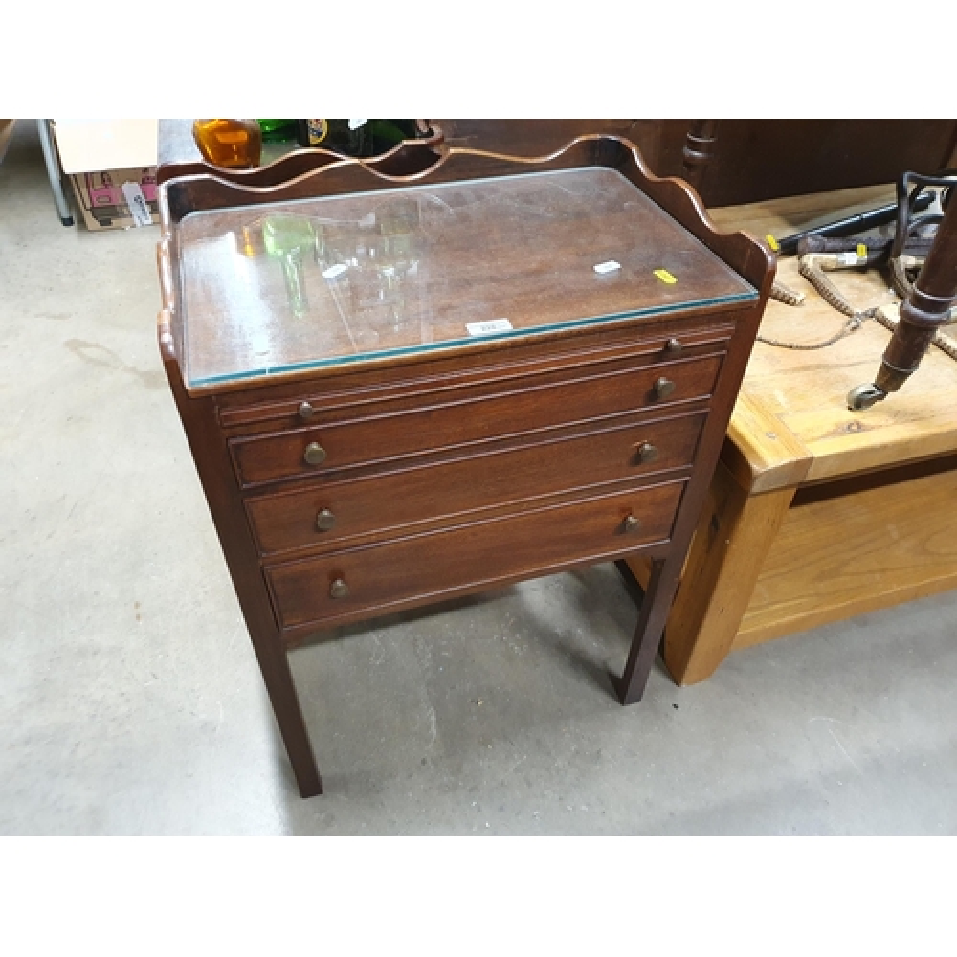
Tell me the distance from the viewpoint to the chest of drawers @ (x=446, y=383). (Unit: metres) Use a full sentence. Seen from the camera, the chest of drawers @ (x=446, y=383) lies at a depth of 0.959 metres.
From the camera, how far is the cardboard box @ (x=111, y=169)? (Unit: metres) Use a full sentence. From the viewpoint of this photo, the cardboard box @ (x=111, y=169) is 2.389 metres away.
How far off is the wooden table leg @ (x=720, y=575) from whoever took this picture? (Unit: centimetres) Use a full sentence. In this image, the depth of the wooden table leg @ (x=720, y=575) is roughly 131.4 centimetres.
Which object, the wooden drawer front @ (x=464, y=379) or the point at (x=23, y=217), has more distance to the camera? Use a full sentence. In terms of distance to the camera, between the wooden drawer front @ (x=464, y=379) and the point at (x=23, y=217) the larger belongs to the point at (x=23, y=217).
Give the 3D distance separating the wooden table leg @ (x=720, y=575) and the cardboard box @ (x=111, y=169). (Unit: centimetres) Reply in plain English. Straight-line distance, the wooden table leg @ (x=720, y=575) to the cardboard box @ (x=111, y=169): 176.8 centimetres.
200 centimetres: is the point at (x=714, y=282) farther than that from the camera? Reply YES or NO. NO
